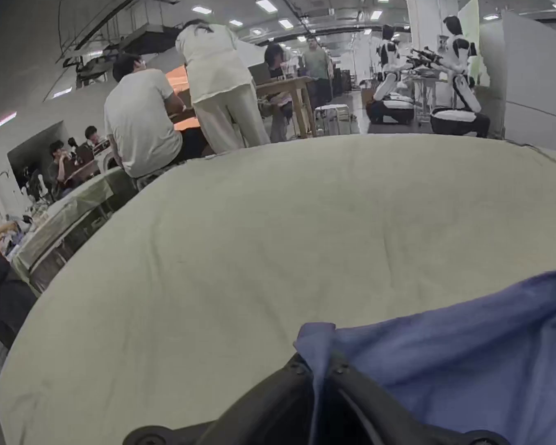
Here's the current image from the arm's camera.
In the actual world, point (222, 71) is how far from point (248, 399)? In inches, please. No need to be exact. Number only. 54
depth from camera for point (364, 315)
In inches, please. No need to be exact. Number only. 8
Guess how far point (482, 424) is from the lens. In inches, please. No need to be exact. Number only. 3
